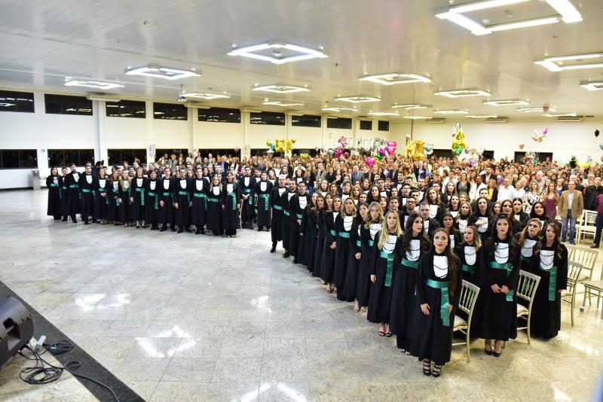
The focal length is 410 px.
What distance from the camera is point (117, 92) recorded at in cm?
1773

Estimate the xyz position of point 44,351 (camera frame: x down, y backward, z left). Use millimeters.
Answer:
(1779, -4848, 3037)

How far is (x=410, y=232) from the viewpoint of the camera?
4.86m

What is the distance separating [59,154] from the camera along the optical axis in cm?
1938

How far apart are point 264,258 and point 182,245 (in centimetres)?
232

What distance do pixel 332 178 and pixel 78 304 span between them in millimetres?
9075

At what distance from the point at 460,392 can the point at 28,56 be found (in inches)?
448

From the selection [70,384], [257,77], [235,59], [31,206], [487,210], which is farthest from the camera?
[31,206]

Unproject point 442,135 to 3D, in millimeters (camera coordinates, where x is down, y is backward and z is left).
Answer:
(-5563, -34562, -11922)

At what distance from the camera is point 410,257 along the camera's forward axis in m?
4.86

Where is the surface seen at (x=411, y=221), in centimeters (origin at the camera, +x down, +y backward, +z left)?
(25, -491, -131)

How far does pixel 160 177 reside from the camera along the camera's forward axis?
38.1ft

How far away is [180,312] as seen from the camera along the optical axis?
19.8 ft

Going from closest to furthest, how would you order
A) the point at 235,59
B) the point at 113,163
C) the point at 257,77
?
the point at 235,59
the point at 257,77
the point at 113,163

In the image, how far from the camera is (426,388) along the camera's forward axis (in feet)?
13.9

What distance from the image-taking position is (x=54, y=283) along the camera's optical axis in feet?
23.5

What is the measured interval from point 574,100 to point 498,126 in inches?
610

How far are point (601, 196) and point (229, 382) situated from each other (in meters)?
10.4

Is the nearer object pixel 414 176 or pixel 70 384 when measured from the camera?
pixel 70 384

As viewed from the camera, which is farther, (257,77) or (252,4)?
(257,77)

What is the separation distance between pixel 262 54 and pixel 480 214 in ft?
17.7

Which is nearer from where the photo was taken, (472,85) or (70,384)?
(70,384)

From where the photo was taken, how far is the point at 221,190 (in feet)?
35.9
